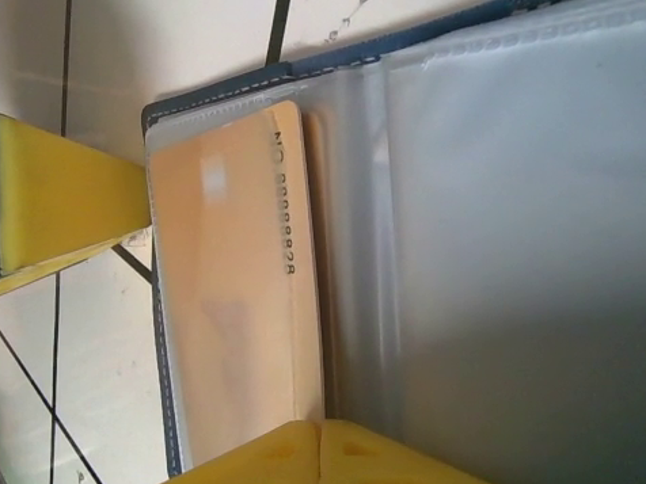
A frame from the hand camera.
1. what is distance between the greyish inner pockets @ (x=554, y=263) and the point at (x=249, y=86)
6.9 cm
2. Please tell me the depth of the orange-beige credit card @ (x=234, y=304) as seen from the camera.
11.1 cm
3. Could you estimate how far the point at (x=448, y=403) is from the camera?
8.7 cm
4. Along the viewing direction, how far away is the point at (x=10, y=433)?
28.0 cm
